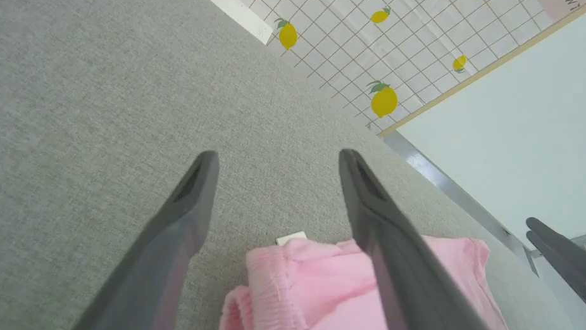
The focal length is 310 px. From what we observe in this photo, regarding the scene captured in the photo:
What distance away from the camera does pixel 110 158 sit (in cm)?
15.3

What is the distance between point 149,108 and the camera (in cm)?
18.1

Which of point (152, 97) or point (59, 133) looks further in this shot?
point (152, 97)

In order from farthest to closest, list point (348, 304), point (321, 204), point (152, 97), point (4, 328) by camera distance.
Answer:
point (321, 204) > point (348, 304) > point (152, 97) > point (4, 328)

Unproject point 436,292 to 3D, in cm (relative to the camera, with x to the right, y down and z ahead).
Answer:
(2.7, 2.4, 6.3)

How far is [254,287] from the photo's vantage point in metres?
0.139

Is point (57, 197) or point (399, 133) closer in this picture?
point (57, 197)

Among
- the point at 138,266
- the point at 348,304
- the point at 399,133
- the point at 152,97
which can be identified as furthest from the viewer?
the point at 399,133

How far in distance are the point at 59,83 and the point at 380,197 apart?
6.73 inches

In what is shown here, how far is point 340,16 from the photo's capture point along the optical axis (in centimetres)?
73.8

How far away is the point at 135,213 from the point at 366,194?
11.8 cm

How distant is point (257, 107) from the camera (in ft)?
0.822

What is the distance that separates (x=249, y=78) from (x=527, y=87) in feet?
3.586

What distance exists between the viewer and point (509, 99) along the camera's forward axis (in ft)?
3.430

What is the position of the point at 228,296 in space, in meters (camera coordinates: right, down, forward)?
(-0.033, 0.067, 0.161)

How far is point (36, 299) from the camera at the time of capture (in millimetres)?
113

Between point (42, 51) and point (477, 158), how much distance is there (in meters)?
1.391

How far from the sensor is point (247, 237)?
0.614ft

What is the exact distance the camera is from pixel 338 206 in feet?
0.854

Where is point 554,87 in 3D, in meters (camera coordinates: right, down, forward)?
(0.826, -0.245, 0.994)

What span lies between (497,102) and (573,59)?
0.745 ft

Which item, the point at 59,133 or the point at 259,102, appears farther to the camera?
the point at 259,102

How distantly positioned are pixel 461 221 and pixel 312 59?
56.4cm
